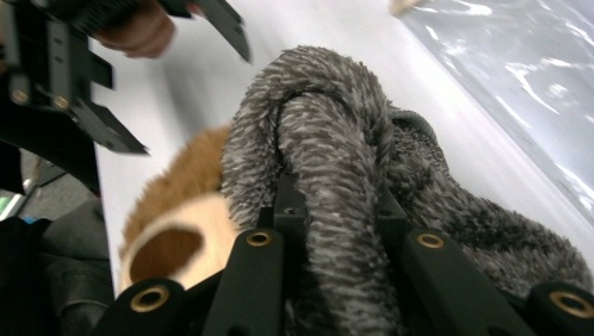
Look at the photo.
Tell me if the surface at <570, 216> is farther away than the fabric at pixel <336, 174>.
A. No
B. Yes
B
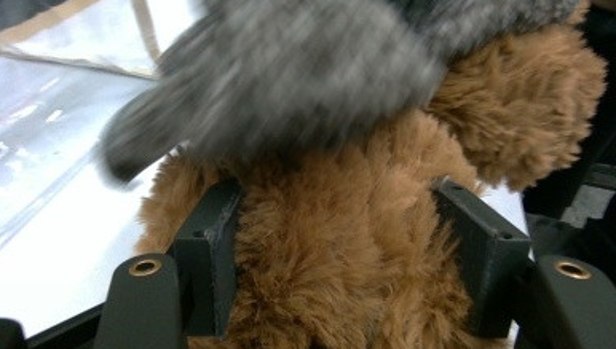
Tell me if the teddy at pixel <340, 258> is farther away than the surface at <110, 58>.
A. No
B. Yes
A
